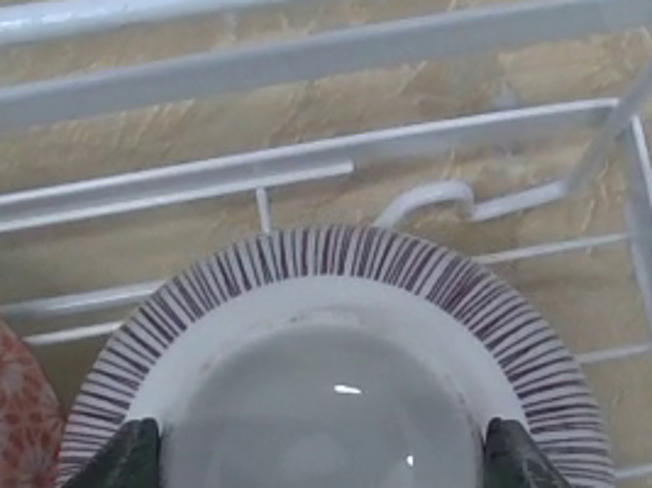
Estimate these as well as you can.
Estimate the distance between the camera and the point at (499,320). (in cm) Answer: 16.2 cm
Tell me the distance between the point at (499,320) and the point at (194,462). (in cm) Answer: 5.7 cm
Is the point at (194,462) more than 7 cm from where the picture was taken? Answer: Yes
